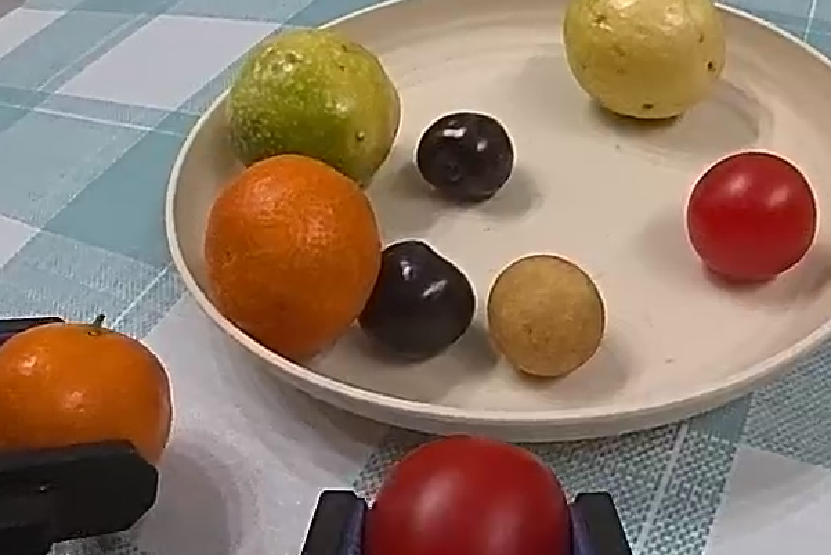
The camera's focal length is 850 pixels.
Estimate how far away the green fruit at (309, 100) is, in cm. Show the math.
True size ≈ 4.6 cm
Edge pixels: (231, 87), (400, 117)
Size in the image = √((400 - 231)² + (117 - 87)²) = 172 px
Distance = focal length · true size / size in the image = 850 · 4.6 / 172 = 22.7 cm
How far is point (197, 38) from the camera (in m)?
0.349
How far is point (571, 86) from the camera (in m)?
0.276
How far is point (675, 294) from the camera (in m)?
0.205
